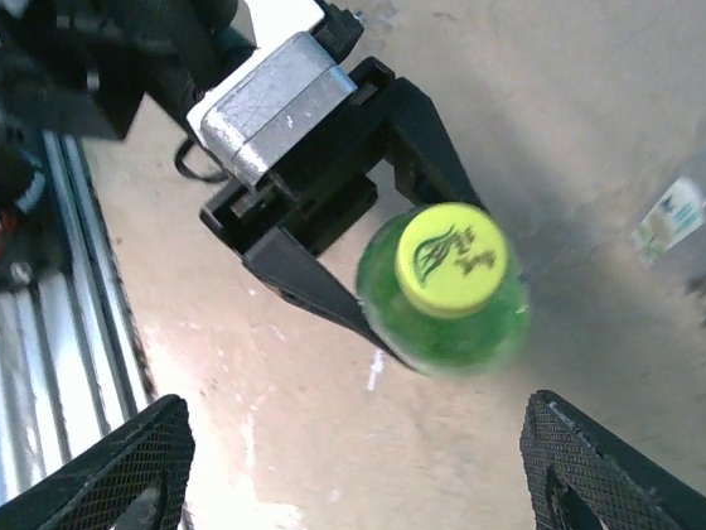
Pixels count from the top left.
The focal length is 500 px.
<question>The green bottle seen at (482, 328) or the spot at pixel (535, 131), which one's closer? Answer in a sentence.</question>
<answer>In the comparison between the spot at pixel (535, 131) and the green bottle seen at (482, 328), the closer to the camera is the green bottle seen at (482, 328).</answer>
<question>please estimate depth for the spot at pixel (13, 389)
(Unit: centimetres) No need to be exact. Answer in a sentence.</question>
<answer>The distance from the camera to the spot at pixel (13, 389) is 37 centimetres.</answer>
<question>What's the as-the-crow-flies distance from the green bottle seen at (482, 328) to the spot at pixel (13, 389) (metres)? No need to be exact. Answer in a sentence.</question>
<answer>The real-world distance between the green bottle seen at (482, 328) and the spot at pixel (13, 389) is approximately 0.37 metres.</answer>
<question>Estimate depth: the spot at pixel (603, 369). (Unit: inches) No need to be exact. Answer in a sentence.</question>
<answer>The z-distance from the camera to the spot at pixel (603, 369) is 13 inches.</answer>
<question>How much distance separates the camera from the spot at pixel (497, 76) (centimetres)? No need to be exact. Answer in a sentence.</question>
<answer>The estimated depth of the spot at pixel (497, 76) from the camera is 45 centimetres.</answer>
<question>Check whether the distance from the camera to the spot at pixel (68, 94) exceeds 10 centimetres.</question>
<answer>yes</answer>
